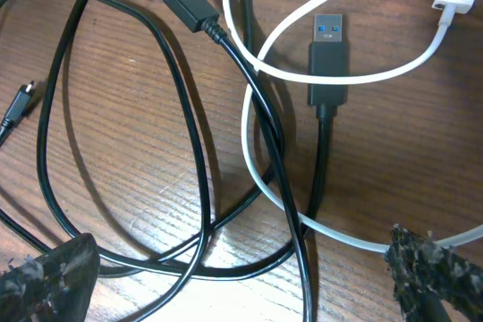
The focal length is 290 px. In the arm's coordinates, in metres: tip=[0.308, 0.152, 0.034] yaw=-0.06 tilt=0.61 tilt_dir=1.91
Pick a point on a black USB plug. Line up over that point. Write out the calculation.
Black USB plug: pixel (328, 48)
Going straight down, the gripper lands at: (262, 245)
Error right in the picture ≈ 0.032 m
Error up in the picture ≈ 0.087 m
Picture right, in the arm's axes = (cos(yaw), sin(yaw)) = (cos(-0.06), sin(-0.06)) = (0.998, -0.060)
Picture up, in the arm's axes = (-sin(yaw), cos(yaw)) = (0.060, 0.998)
Move = error right * picture right + error up * picture up = 0.032 * (0.998, -0.060) + 0.087 * (0.060, 0.998) = (0.037, 0.085) m
Target = tip + move = (0.308, 0.152) + (0.037, 0.085) = (0.345, 0.237) m
Distance to move = sqrt(0.037^2 + 0.085^2) = 0.093 m
Lined up already (within 0.02 m)? 0.093 >= 0.02, so no
